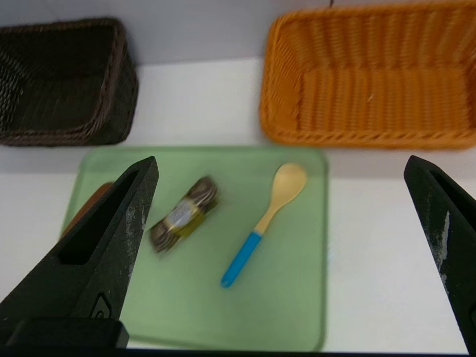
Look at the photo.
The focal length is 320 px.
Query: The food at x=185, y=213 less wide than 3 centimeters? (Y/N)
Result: N
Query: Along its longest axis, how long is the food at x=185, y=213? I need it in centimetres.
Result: Around 11.4 centimeters
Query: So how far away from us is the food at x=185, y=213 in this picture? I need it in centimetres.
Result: Around 41.4 centimeters
